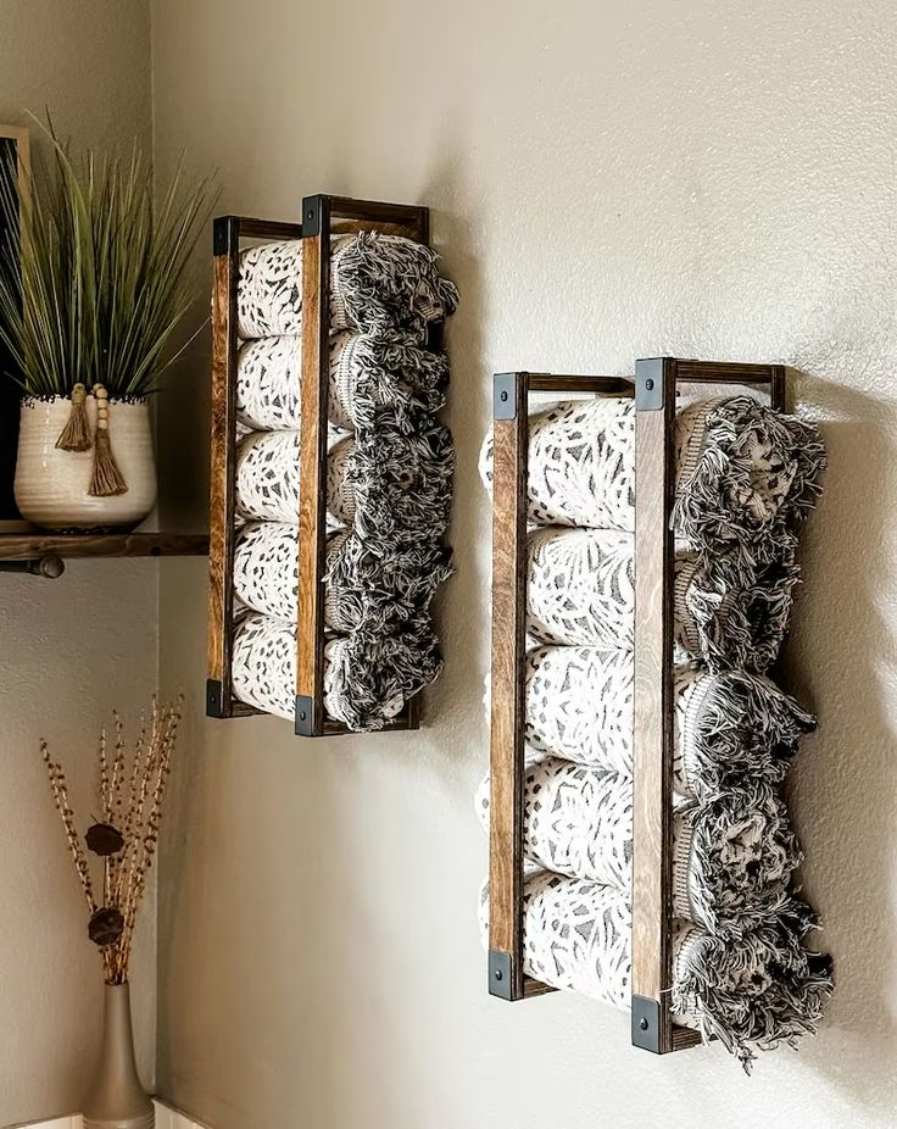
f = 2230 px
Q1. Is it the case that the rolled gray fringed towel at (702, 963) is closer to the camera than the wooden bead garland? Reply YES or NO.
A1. YES

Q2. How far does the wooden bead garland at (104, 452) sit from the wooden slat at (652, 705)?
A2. around 1.03 m

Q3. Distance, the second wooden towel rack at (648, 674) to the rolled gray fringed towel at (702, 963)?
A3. around 0.25 m

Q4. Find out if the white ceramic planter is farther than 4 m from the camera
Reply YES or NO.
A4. NO

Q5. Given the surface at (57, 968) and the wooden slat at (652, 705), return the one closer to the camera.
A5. the wooden slat at (652, 705)

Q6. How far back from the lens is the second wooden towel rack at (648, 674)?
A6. around 1.95 m

